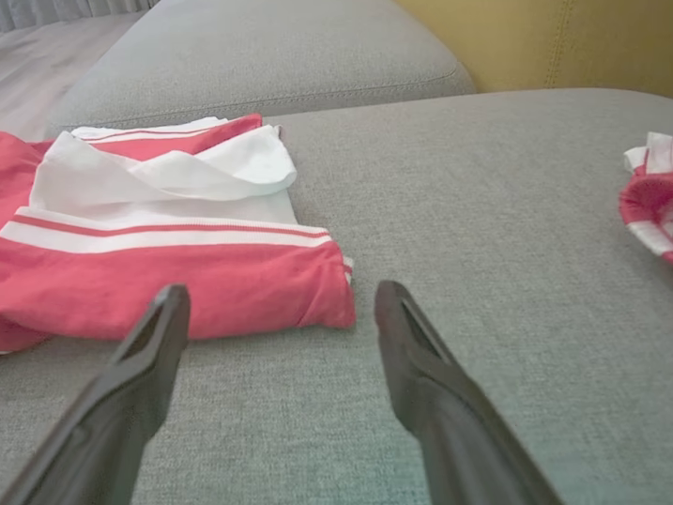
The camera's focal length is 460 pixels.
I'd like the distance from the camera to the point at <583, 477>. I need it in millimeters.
I'd say 142 millimeters.

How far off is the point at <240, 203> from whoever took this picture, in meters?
Depth: 0.220 meters.

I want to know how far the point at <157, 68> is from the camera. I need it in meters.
0.584 meters, roughly.

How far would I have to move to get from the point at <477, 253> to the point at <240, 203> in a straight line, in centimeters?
Straight line: 11.1 centimeters.

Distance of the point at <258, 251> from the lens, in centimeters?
Estimated at 18.4 centimeters.

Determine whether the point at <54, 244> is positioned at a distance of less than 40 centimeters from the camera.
Yes

